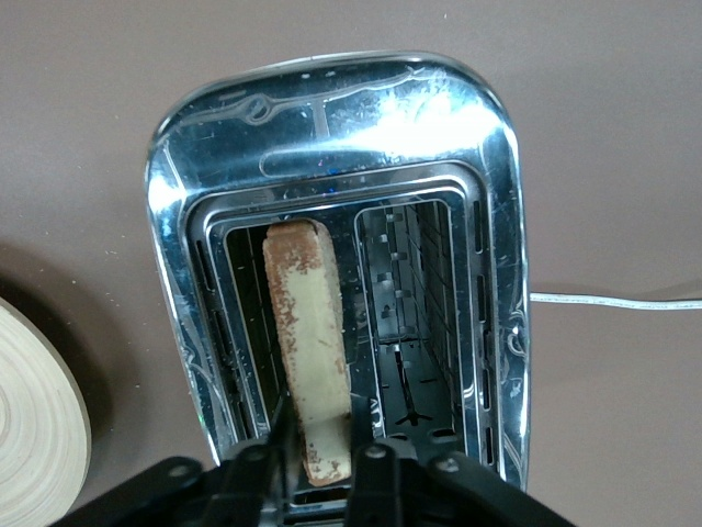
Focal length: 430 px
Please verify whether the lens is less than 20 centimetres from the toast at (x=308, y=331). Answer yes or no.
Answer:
yes
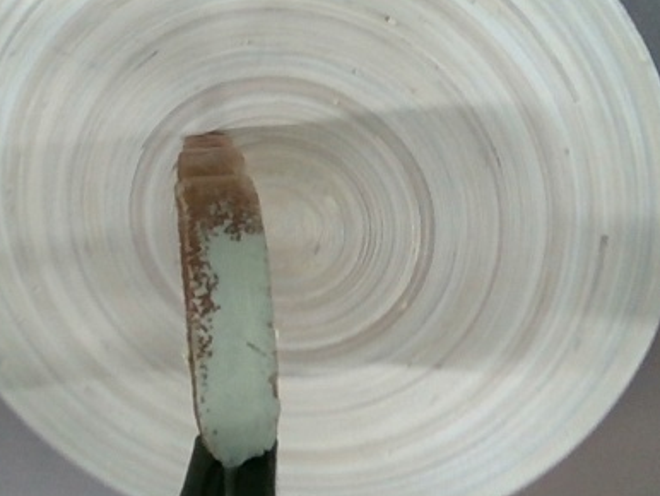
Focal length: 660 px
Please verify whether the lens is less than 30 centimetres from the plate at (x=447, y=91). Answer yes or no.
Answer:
yes
